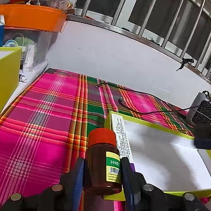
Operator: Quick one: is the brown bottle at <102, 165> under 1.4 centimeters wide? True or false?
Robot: False
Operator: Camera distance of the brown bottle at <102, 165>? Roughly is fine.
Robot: Around 10 centimeters
